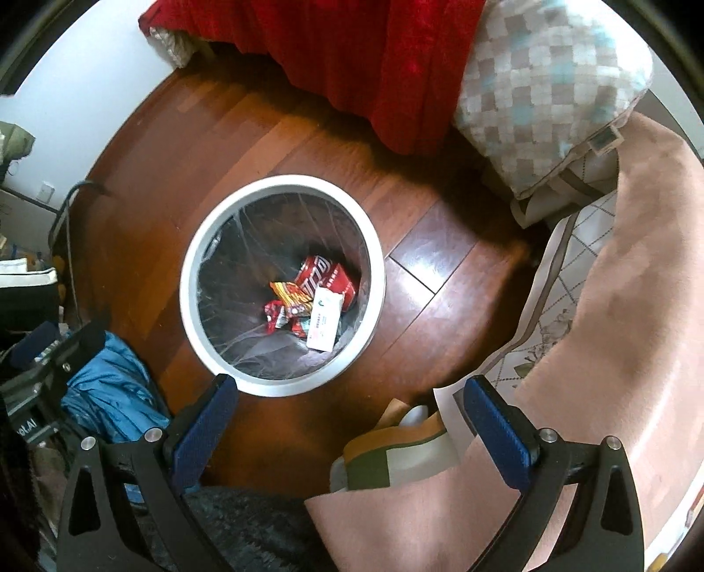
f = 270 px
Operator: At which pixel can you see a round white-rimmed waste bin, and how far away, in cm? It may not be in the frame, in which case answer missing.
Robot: (190, 282), 29.5 cm
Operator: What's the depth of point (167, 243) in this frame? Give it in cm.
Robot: 63.0
